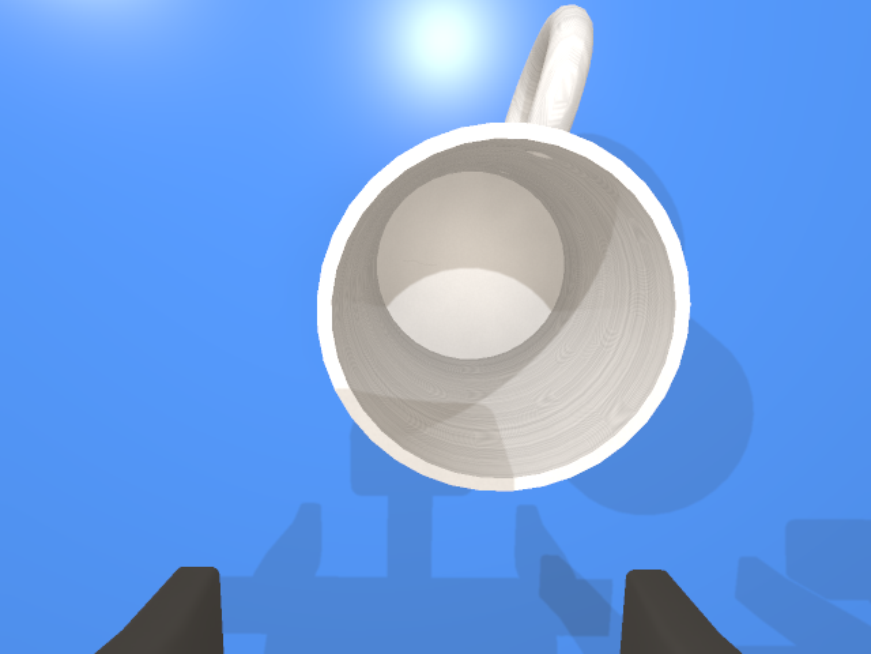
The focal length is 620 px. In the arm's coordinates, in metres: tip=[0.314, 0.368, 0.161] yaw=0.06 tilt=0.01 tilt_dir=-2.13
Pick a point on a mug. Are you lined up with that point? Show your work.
Mug: at (506, 292)
Where the gripper would land: (427, 387)
Offset right in the picture ~ 0.029 m
Offset up in the picture ~ 0.039 m
Picture right, in the arm's axes = (cos(yaw), sin(yaw)) = (cos(0.06), sin(0.06)) = (0.998, 0.060)
Picture up, in the arm's axes = (-sin(yaw), cos(yaw)) = (-0.060, 0.998)
Move = offset right * picture right + offset up * picture up = 0.029 * (0.998, 0.060) + 0.039 * (-0.060, 0.998) = (0.027, 0.041) m
Target = tip + move = (0.314, 0.368) + (0.027, 0.041) = (0.341, 0.409) m
Length of the move = sqrt(0.027**2 + 0.041**2) = 0.049 m
Lined up (within 0.02 m)? 0.049 >= 0.02, so no
